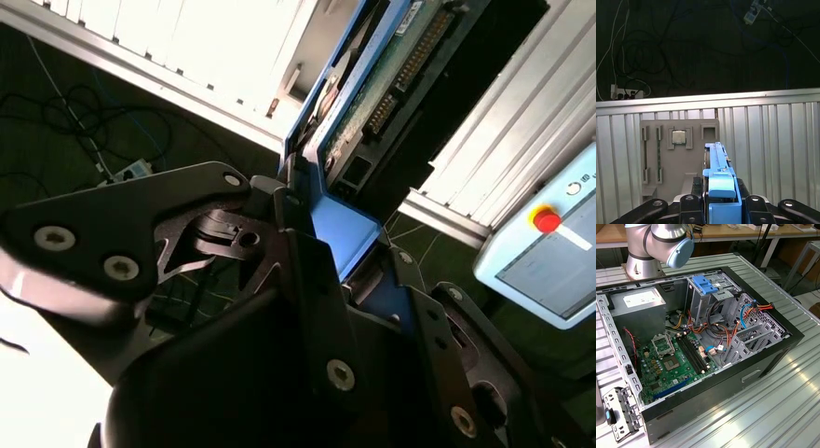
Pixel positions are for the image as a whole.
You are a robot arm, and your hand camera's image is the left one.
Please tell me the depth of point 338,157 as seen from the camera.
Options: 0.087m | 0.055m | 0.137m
0.137m
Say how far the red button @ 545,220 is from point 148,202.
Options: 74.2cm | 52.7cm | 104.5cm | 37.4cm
52.7cm
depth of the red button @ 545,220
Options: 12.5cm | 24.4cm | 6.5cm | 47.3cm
47.3cm
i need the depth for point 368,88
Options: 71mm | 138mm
138mm
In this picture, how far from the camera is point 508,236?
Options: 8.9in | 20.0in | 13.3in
20.0in
